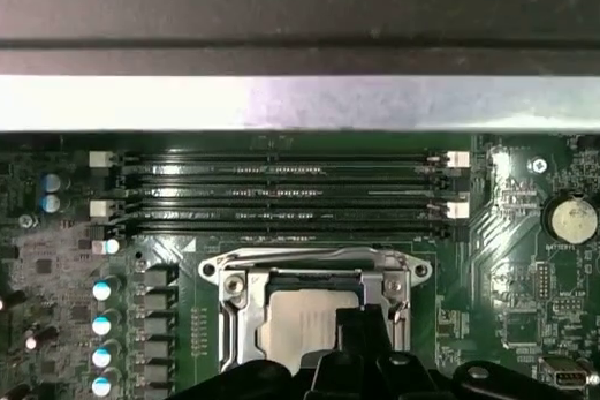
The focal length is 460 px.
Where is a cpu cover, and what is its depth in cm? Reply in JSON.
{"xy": [314, 273], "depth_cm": 19.9}
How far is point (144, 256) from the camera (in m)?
0.203
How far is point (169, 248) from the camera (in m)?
0.202
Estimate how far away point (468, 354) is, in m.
0.202
